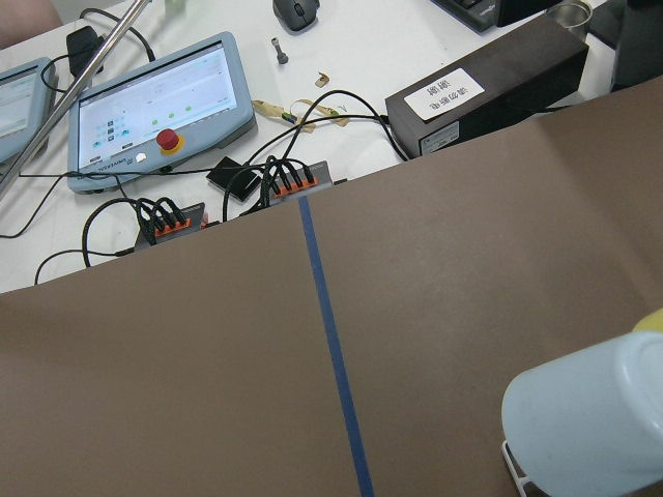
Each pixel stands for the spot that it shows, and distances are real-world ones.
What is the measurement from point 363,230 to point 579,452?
275 mm

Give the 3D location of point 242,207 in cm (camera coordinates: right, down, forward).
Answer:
(-12.0, -5.3, 64.1)

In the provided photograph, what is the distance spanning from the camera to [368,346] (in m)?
0.407

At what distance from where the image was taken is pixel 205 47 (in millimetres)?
772

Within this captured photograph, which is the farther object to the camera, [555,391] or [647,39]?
[647,39]

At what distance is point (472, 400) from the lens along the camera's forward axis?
368 mm

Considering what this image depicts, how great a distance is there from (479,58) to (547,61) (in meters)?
0.077

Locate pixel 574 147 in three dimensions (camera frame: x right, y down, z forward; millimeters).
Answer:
(226, -93, 448)

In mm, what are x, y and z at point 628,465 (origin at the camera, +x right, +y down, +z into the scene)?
(129, 95, 207)

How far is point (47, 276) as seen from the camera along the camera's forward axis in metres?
0.668

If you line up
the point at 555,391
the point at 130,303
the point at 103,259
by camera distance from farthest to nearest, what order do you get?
1. the point at 103,259
2. the point at 130,303
3. the point at 555,391

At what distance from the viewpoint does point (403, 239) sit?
1.464ft

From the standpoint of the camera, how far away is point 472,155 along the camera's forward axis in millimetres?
470

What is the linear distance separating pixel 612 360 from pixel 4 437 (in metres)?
0.510

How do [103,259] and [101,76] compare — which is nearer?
[103,259]

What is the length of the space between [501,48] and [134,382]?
549mm

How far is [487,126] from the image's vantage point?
0.576 meters

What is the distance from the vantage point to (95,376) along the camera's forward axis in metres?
0.456

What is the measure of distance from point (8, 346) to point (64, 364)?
0.261 ft

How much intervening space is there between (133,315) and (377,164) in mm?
344

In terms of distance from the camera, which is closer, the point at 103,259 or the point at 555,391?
the point at 555,391

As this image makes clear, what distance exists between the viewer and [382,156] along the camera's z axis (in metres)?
0.626

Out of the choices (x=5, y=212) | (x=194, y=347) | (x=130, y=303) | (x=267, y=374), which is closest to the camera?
(x=267, y=374)
